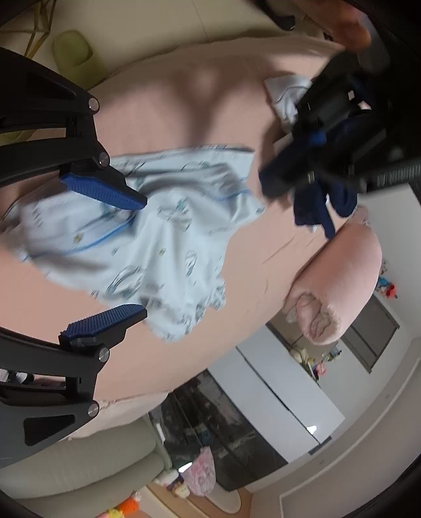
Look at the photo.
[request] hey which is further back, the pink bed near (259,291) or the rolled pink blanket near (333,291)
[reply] the rolled pink blanket
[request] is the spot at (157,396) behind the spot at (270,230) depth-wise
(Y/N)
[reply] Y
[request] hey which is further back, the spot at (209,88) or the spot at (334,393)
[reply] the spot at (334,393)
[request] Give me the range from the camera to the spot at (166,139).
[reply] 6.4 inches
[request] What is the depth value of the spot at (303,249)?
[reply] 24.4 inches
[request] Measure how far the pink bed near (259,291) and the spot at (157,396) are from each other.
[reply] 34.3 inches
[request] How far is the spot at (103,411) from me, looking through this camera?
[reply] 22.7 inches
